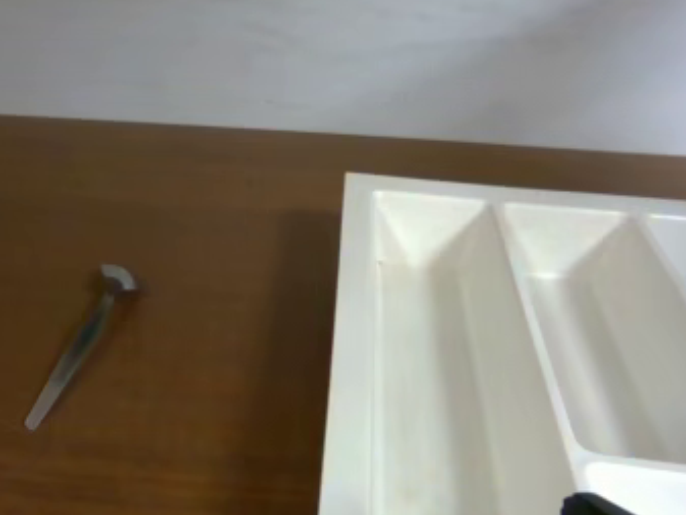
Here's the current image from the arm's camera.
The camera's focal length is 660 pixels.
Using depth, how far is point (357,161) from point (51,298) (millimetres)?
The distance is about 288 mm.
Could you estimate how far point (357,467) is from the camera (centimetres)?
The camera is 23.5 cm from point (357,467).
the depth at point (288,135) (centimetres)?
About 60.8 cm from the camera.
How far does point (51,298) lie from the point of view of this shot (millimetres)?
Point (51,298) sits about 379 mm away.
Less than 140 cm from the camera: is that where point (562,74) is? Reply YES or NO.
YES
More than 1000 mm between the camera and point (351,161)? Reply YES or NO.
NO
